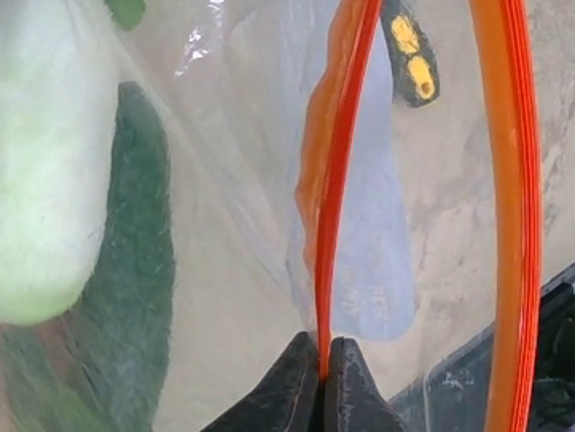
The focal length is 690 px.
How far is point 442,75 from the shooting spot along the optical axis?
0.477 meters

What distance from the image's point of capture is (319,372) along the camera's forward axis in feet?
0.391

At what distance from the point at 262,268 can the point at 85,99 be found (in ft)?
0.619

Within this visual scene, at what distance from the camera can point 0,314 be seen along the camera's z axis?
26.8 cm

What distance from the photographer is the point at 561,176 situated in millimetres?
583

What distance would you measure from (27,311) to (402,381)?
31.2cm

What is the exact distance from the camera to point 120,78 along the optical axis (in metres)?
0.272

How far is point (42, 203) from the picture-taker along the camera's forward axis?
9.75 inches

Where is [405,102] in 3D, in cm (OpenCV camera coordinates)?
(8.0, -7.5, 45.6)

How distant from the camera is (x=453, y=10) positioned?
0.473 meters

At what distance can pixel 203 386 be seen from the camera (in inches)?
15.98

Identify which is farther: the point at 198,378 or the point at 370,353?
the point at 370,353

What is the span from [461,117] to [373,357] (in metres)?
0.185

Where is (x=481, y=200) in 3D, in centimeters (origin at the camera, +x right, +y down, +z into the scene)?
(15.2, -1.2, 52.4)

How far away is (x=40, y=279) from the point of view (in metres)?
0.261

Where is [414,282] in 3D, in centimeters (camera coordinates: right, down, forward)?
(9.4, 4.9, 49.5)

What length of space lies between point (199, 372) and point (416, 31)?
0.244 meters

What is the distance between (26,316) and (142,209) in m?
0.103

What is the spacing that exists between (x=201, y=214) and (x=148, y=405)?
0.107 metres
